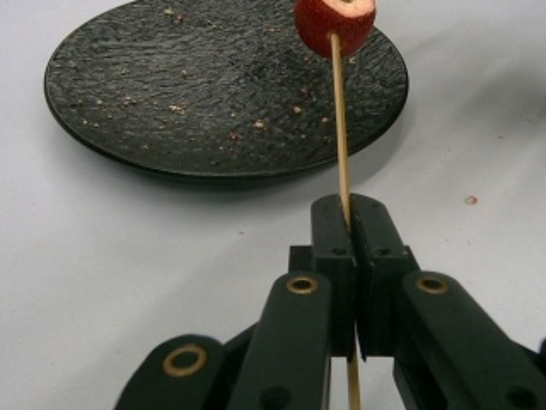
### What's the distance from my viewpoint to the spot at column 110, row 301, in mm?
151

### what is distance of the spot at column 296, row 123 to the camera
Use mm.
205

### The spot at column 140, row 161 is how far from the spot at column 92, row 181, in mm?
41

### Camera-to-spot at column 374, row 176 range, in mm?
196

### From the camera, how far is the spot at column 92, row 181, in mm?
192

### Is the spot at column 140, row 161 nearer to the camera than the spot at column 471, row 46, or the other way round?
spot at column 140, row 161

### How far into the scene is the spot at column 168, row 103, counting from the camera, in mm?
216

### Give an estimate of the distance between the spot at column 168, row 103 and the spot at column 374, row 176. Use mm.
123

